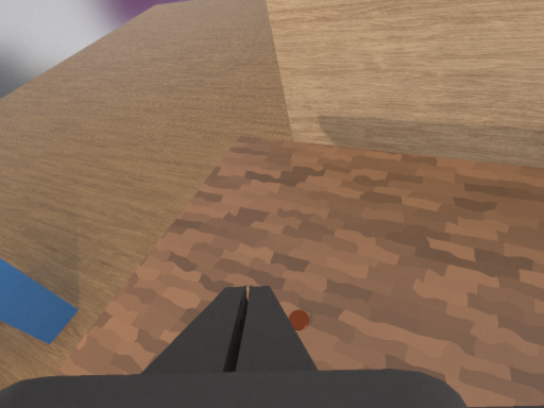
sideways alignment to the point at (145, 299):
15.2 cm to the left
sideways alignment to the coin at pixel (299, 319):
3.7 cm to the right
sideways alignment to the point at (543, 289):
27.4 cm to the right
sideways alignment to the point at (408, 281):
15.6 cm to the right
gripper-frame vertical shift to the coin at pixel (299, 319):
16.7 cm down
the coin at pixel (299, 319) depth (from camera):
33.8 cm
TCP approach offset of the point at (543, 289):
17.0 cm
